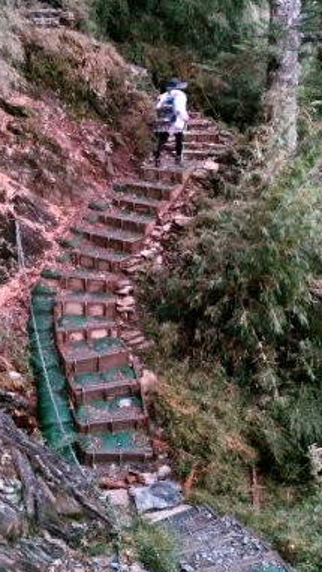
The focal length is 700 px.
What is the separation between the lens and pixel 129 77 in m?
10.7

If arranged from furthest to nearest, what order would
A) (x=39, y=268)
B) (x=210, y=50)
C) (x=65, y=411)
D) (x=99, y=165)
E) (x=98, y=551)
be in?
1. (x=210, y=50)
2. (x=99, y=165)
3. (x=39, y=268)
4. (x=65, y=411)
5. (x=98, y=551)

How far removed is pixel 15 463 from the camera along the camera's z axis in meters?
4.59

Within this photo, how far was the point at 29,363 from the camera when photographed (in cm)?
675

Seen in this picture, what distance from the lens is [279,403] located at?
6.59m

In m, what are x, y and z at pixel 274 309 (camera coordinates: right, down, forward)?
(1.06, 0.21, 6.58)

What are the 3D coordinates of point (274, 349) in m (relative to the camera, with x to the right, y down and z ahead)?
(1.10, 0.61, 6.89)

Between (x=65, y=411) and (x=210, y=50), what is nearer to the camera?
(x=65, y=411)

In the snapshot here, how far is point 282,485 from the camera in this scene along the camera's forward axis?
6437 mm

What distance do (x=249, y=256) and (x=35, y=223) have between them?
286cm

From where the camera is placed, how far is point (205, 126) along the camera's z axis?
34.0 feet

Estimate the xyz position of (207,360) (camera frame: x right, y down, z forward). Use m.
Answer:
(0.46, 0.73, 7.06)

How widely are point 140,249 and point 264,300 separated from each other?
205cm

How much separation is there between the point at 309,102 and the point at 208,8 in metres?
4.02

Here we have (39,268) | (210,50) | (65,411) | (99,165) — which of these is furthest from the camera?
(210,50)

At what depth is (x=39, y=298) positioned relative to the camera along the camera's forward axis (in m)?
7.52

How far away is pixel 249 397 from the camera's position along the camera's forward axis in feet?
22.4

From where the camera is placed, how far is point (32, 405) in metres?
6.33

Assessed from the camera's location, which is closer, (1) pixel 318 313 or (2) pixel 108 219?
(1) pixel 318 313

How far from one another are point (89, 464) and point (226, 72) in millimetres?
6447

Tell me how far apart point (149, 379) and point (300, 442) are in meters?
1.52

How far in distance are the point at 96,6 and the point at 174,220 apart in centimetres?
448

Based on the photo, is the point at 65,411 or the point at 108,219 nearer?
the point at 65,411
